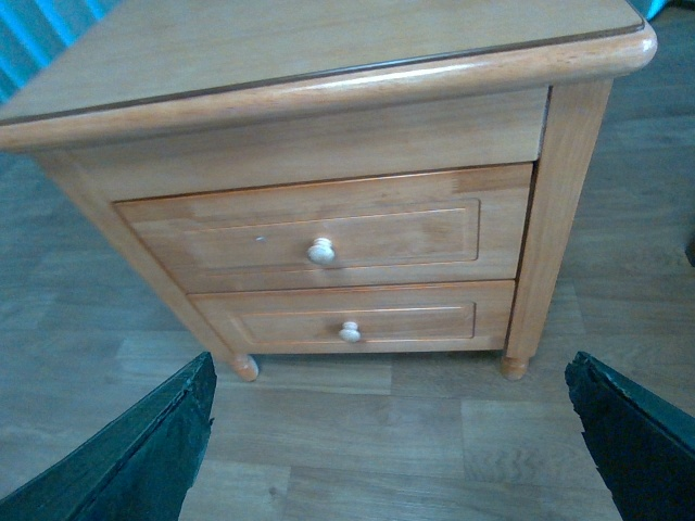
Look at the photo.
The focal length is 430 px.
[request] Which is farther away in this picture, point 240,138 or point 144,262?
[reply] Point 144,262.
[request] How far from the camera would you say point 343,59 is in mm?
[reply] 287 mm.
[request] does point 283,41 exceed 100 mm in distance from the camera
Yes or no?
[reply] Yes.
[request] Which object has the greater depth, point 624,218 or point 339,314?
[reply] Point 624,218.
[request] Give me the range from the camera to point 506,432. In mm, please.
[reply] 584 mm.
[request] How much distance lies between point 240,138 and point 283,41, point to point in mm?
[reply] 81 mm.
